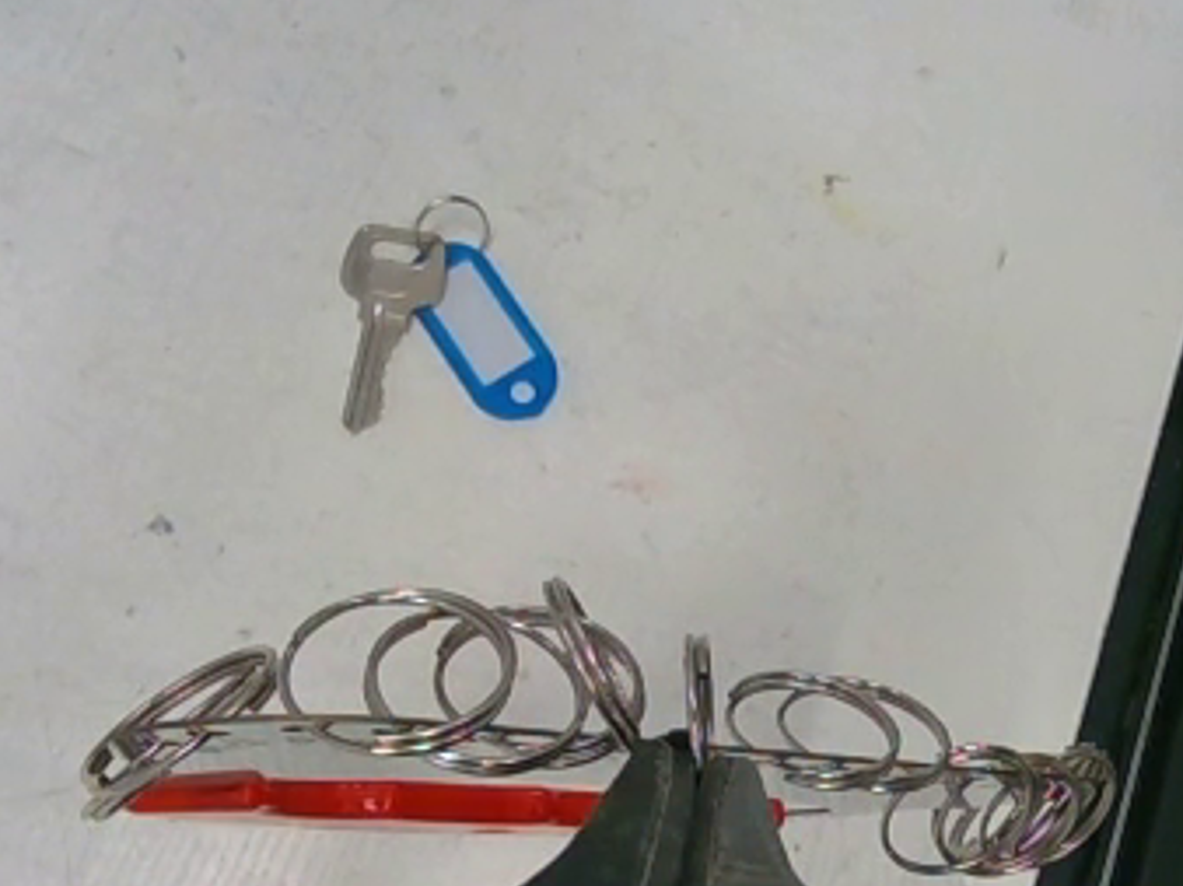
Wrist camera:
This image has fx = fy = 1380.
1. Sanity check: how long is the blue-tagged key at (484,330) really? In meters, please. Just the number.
0.041
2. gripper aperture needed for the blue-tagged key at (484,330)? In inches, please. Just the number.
0.9
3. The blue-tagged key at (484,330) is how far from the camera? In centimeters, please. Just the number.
33.4
